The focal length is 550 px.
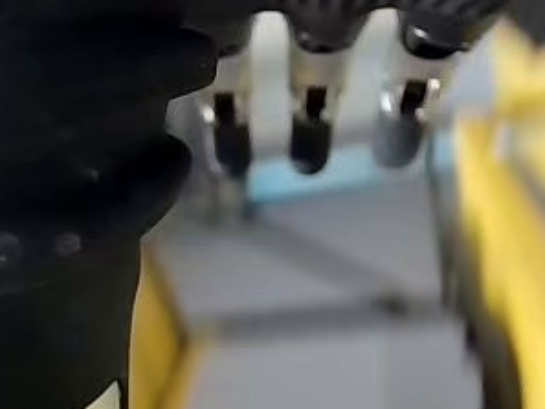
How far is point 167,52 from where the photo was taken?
0.067m

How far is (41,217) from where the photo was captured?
60 mm

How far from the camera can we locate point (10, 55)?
0.052 metres

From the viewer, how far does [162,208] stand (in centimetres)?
7.5

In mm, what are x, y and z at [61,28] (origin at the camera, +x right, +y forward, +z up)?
(-21, 55, 18)

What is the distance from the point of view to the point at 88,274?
0.068 meters

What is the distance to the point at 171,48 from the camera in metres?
0.067

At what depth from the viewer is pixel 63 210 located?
0.203ft

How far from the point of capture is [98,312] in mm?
73

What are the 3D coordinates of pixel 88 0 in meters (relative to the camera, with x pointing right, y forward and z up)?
(-0.019, 0.057, 0.021)

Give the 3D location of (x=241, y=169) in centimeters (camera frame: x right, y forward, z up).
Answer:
(-1.0, 18.7, 1.1)

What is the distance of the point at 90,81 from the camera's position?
5.7 centimetres
